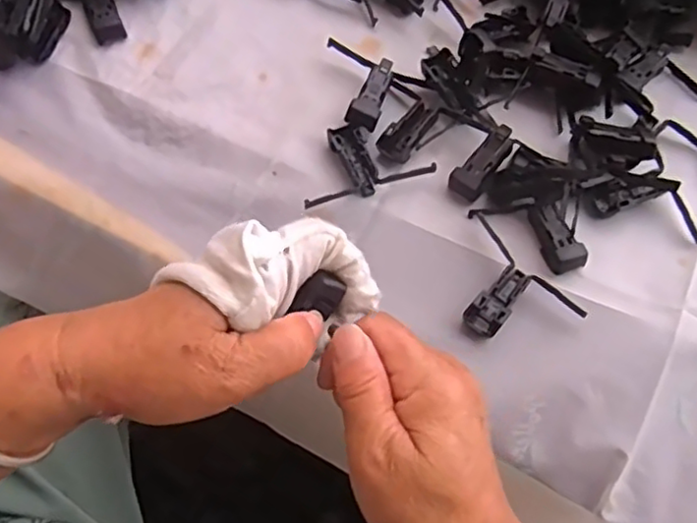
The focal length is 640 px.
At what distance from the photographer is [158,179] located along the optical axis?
15.83 inches

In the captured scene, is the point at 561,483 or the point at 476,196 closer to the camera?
the point at 561,483

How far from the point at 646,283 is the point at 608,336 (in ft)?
0.149

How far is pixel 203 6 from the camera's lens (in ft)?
1.494

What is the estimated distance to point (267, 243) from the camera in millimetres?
253

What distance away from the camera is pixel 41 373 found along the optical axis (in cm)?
24.7

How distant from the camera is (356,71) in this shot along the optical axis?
42.5 cm

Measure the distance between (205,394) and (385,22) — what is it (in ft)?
1.030

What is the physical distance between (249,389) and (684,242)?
285 mm

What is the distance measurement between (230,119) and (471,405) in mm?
254

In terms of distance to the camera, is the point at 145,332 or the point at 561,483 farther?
the point at 561,483

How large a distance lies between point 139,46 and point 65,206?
0.416 feet

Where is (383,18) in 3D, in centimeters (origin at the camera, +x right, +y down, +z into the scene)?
(2.5, -17.2, 45.3)

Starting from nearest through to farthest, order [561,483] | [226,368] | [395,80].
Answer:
[226,368]
[561,483]
[395,80]

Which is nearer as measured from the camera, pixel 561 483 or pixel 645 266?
pixel 561 483

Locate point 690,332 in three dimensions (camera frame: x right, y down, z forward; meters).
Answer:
(0.189, 0.039, 0.356)

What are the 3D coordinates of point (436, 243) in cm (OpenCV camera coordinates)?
(5.4, -1.1, 39.2)

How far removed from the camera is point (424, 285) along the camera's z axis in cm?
38.2

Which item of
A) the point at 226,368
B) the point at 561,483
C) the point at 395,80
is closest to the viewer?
the point at 226,368

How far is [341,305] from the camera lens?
0.943ft

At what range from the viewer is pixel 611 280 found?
38.0 cm

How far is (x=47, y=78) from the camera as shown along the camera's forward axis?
1.413 ft

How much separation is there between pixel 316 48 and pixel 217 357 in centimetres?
26.8
